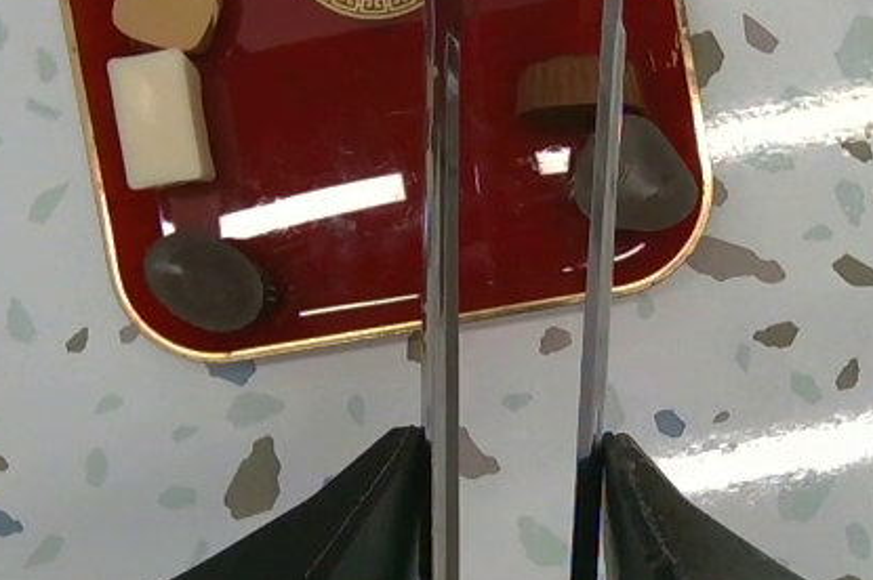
Pretend the robot grabs the cream-white cube at column 156, row 116 and brings it to the red tray at column 293, row 76. Does the gripper carry it left or right in the frame? -> right
If the gripper moves 25 cm forward, will its fingertips undershoot the red tray at column 293, row 76? -> no
If the gripper were moved 30 cm forward, would its fingertips stop short of the cream-white cube at column 156, row 116? -> no
